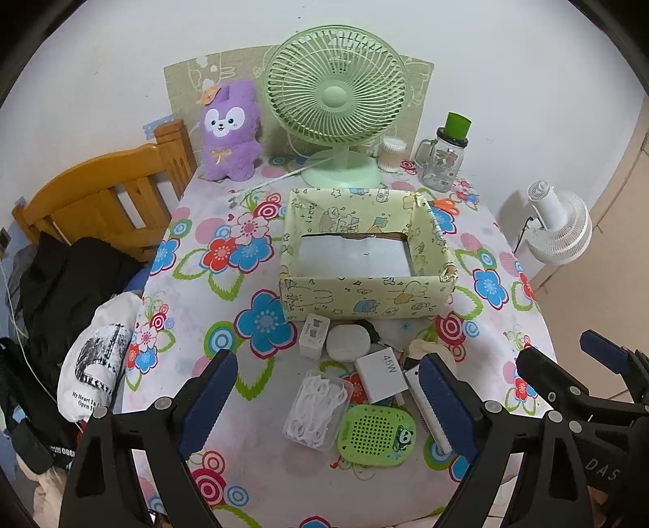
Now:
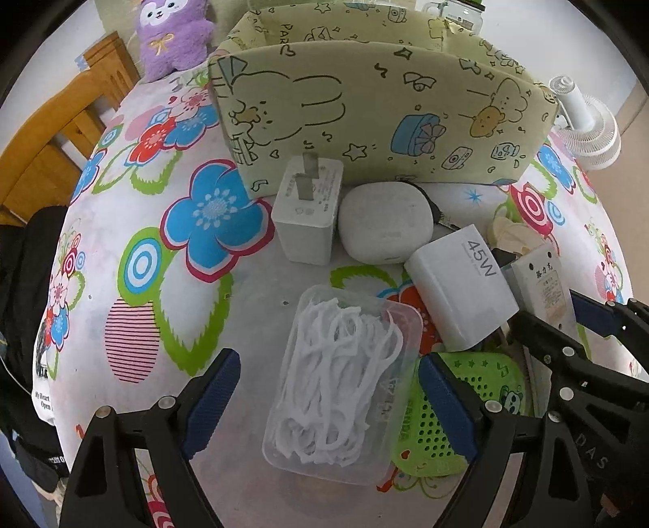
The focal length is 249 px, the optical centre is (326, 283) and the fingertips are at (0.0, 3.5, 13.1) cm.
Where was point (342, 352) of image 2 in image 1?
[320, 396]
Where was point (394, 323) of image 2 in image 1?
[344, 388]
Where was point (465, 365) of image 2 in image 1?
[377, 411]
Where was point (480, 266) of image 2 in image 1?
[388, 367]
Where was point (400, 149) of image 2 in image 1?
[358, 310]
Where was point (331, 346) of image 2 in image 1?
[316, 393]
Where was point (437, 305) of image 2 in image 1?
[364, 383]
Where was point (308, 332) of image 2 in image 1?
[307, 387]
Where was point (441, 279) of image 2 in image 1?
[367, 372]
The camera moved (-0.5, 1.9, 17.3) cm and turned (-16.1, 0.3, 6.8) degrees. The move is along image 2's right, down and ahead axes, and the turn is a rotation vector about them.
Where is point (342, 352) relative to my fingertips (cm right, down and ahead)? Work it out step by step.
Same point in image 1: (320, 396)
Lens distortion: too large to triangulate
Estimated depth ≈ 11.0 cm
Right of the camera = (x - centre x) · depth / focal length = (342 - 326) · 11.0 / 249 = 0.7 cm
Down from the camera = (y - centre y) · depth / focal length = (352 - 283) · 11.0 / 249 = 3.0 cm
From the fingertips = (right, down, depth) - fingertips = (0.7, 3.0, 11.0) - (0.0, 3.5, 13.1) = (0.7, -0.5, -2.1) cm
Is that point where the fingertips would close? yes
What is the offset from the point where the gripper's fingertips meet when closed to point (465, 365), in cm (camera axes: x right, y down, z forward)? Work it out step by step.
Same point in image 1: (377, 411)
Lens distortion: too large to triangulate
Estimated depth ≈ 11.5 cm
Right of the camera ≈ 7.5 cm
Down from the camera ≈ 4.4 cm
From the fingertips = (right, down, depth) - fingertips = (7.5, 4.4, 11.5) - (0.0, 3.5, 13.1) = (7.5, 0.9, -1.6) cm
Is that point where the fingertips would close? no
